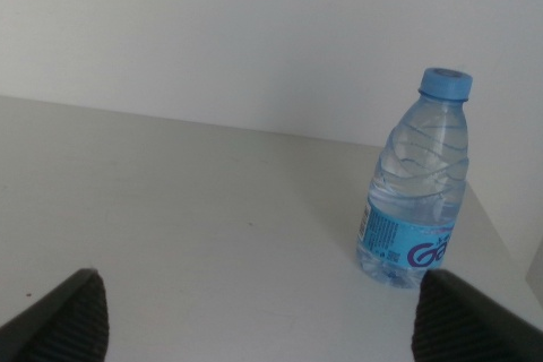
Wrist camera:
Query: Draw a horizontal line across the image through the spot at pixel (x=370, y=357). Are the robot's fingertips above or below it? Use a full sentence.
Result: In the image, the robot's fingertips are above the spot at pixel (x=370, y=357).
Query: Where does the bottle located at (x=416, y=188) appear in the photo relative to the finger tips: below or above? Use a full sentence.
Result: The bottle located at (x=416, y=188) appears above the finger tips in the photo.
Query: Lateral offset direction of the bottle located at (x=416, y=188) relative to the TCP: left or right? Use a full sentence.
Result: Relative to my fingers, the bottle located at (x=416, y=188) is on my right.
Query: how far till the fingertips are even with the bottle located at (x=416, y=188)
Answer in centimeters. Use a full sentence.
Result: The forward distance from the fingertips along the tool axis to the bottle located at (x=416, y=188) is 22.6 cm.
